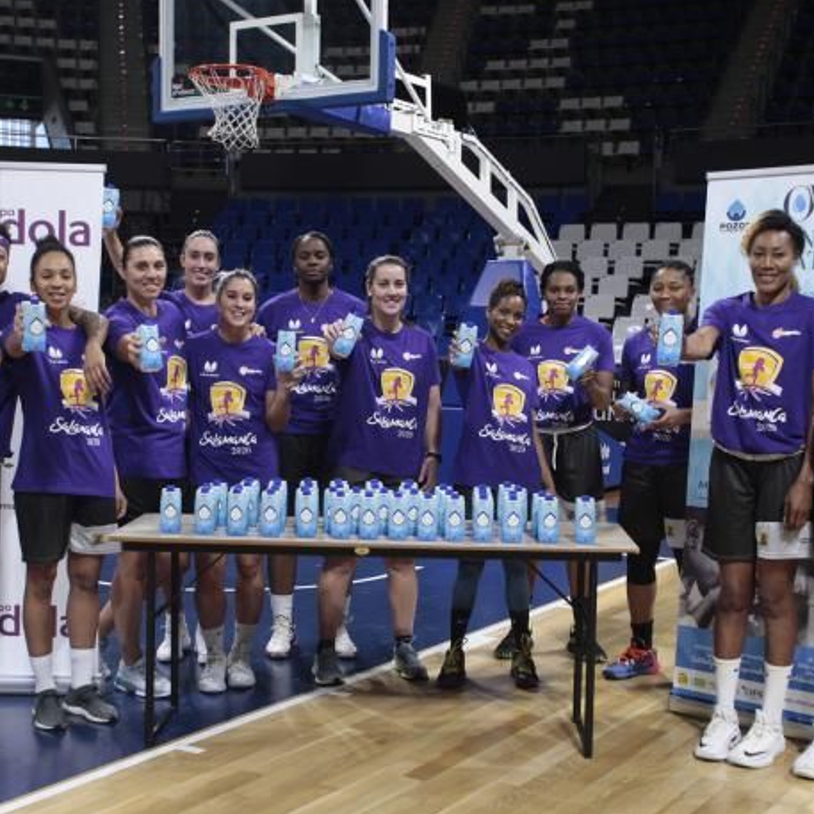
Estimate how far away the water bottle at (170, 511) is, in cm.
390.0
